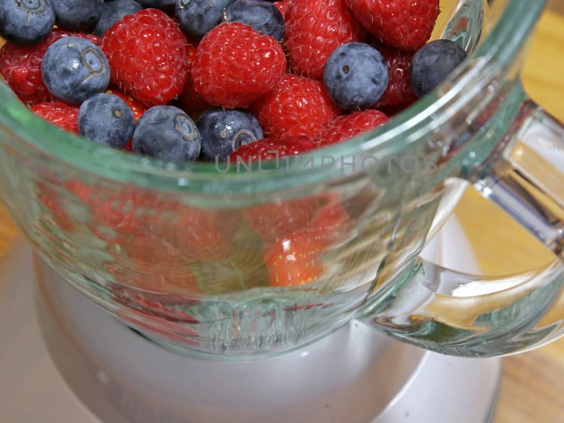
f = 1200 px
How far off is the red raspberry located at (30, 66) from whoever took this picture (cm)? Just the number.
28.9
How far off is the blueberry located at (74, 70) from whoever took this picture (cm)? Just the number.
27.8
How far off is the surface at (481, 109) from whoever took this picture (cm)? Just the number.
22.4
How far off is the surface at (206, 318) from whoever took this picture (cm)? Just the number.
25.8
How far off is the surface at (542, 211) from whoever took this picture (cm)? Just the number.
22.8
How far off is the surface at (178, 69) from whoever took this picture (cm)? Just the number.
29.3
